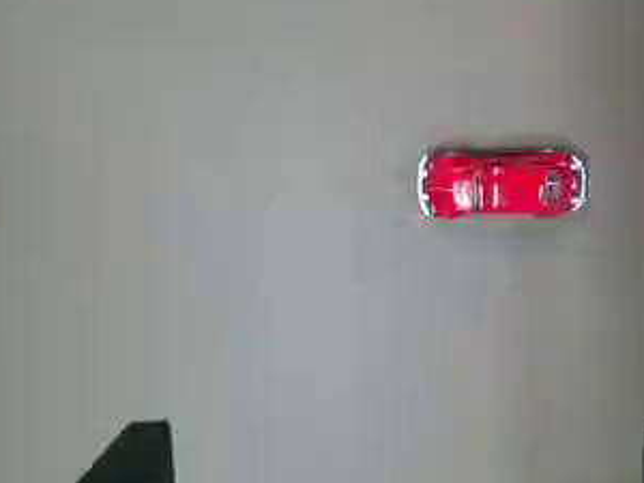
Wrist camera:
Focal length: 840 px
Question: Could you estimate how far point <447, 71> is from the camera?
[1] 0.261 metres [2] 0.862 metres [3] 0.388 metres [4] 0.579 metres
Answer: 4

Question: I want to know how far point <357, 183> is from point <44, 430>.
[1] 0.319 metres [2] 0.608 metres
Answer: 1

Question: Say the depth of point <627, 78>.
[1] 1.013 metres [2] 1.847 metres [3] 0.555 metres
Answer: 3

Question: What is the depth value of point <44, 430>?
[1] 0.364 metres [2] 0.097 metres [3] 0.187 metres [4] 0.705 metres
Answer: 4

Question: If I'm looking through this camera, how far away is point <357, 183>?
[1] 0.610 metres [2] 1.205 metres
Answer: 1

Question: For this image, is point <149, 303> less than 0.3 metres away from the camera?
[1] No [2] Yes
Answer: 1

